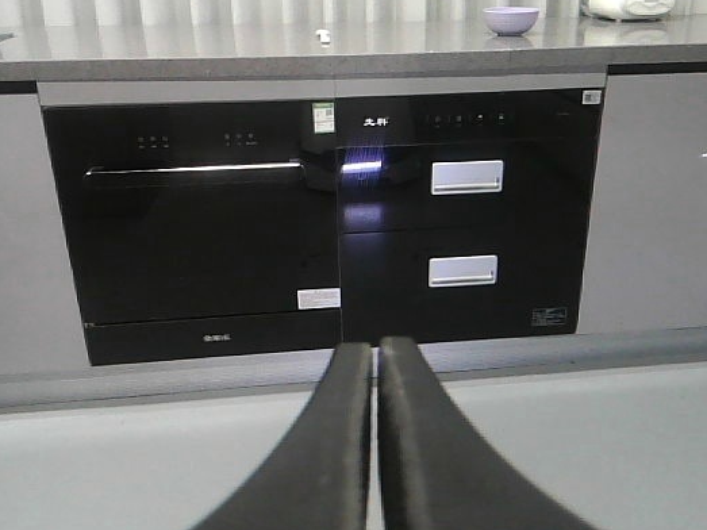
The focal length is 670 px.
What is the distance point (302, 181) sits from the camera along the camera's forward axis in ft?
4.78

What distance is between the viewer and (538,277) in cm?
162.6

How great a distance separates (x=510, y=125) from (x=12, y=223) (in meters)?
1.08

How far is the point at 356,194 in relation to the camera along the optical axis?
1.49 meters

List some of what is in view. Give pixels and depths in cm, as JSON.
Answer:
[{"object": "lilac bowl", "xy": [510, 19], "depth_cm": 150.8}, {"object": "small pale spoon", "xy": [323, 34], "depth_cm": 155.3}]

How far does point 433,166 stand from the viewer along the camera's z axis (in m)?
1.47

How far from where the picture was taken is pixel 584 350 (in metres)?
1.74

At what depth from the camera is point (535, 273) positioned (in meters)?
1.62

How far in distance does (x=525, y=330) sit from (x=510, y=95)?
608 mm

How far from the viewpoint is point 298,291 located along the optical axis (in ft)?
5.18

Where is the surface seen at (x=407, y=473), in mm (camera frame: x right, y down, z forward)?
(6, 25, 82)

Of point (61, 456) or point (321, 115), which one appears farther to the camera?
point (61, 456)

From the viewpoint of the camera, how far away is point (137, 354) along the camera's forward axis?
1612mm

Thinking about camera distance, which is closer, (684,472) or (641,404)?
(684,472)

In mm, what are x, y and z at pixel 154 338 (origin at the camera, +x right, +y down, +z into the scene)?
(-463, 171, 1597)

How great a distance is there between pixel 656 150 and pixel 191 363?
47.03 inches

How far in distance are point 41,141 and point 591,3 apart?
1491mm

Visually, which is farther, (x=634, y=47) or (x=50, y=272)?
(x=50, y=272)
